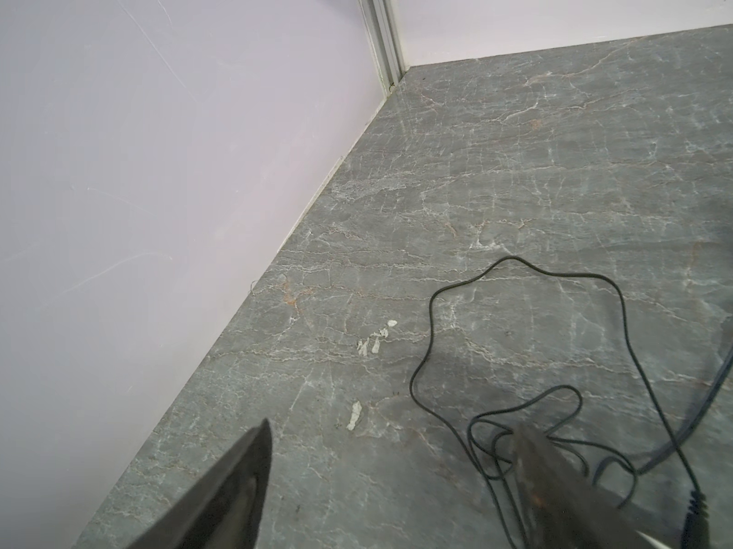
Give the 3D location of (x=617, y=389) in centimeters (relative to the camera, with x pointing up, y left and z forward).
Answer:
(-6.2, -14.4, 17.0)

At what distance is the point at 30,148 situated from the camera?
224 millimetres

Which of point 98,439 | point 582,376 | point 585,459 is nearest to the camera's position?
point 585,459

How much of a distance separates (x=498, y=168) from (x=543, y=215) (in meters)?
0.074

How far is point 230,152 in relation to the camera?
341 mm

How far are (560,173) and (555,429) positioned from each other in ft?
0.688

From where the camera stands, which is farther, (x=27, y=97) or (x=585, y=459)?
(x=27, y=97)

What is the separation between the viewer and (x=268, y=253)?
404 millimetres

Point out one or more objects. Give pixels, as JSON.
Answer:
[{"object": "thin black cord", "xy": [433, 304]}]

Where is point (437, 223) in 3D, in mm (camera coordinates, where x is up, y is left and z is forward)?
(45, -68, 288)

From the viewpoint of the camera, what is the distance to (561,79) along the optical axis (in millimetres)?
343

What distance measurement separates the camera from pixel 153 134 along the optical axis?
283mm

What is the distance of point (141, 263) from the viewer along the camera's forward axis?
0.293 meters

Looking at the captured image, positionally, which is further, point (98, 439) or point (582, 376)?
point (98, 439)

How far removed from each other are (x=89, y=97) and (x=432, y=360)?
31.6cm

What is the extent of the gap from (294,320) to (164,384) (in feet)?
0.520

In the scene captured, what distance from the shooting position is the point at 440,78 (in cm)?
44.2

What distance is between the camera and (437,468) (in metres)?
0.182
